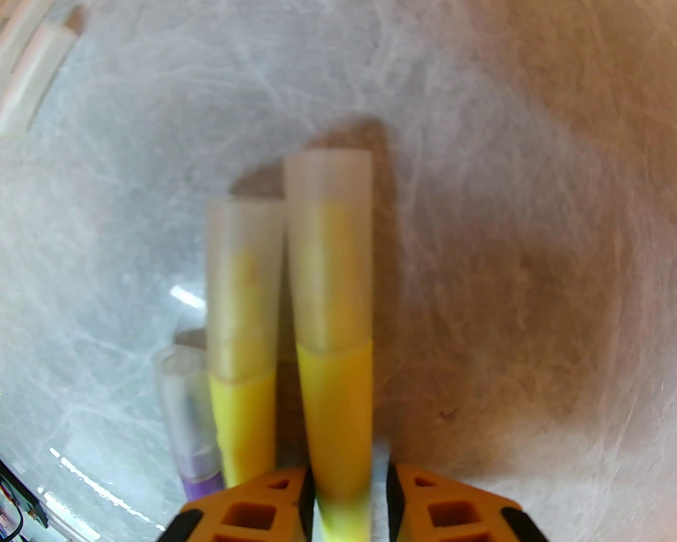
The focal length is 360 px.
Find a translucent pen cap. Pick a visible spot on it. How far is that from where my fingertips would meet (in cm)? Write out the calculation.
Where the fingertips would meet: pixel (350, 468), depth ≈ 9.0 cm
Translucent pen cap: pixel (328, 183), depth ≈ 5.7 cm
Ahead = object depth − fingertip depth = 5.7 − 9.0 = -3.3 cm
Right of the fingertips ≈ -0.5 cm
Down from the fingertips ≈ -6.7 cm
Distance = √(ahead² + right² + down²) = √((-3.3)² + (-0.5)² + (-6.7)²) = 7.5 cm
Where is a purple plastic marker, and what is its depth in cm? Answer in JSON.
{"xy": [182, 381], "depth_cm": 7.6}
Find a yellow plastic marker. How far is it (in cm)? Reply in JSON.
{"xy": [245, 230], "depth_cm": 6.3}
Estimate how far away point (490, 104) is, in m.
0.058
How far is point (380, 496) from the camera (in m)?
0.095
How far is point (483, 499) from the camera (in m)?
0.066
